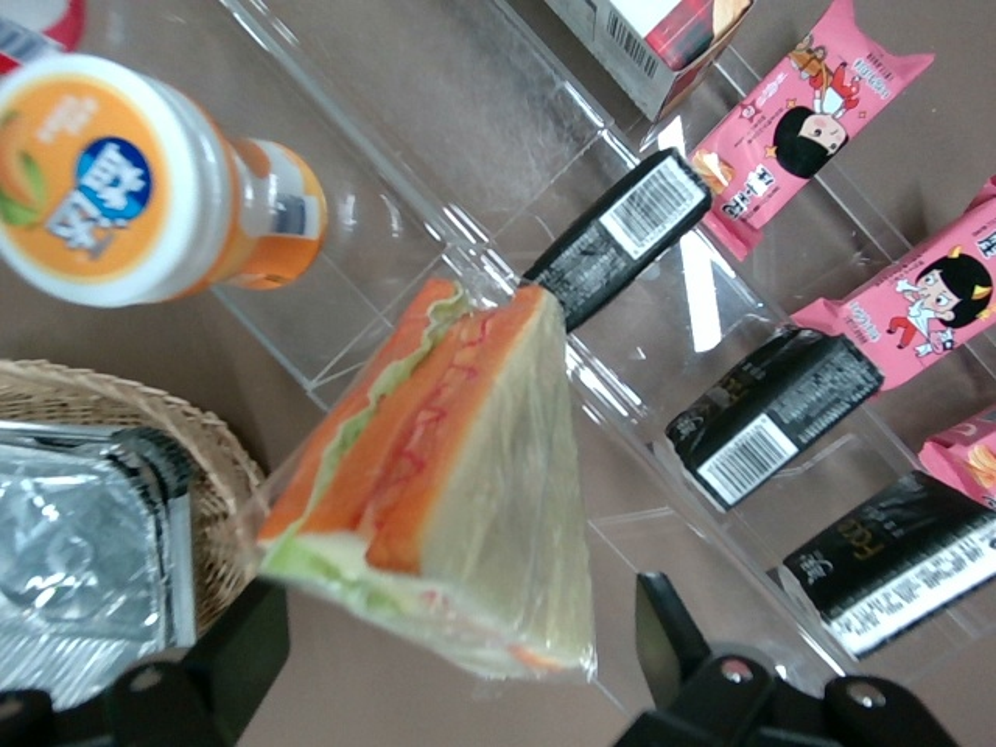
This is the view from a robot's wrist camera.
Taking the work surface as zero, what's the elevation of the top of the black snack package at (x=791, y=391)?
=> ~14.4 centimetres
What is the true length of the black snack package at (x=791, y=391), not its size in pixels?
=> ~7.2 centimetres
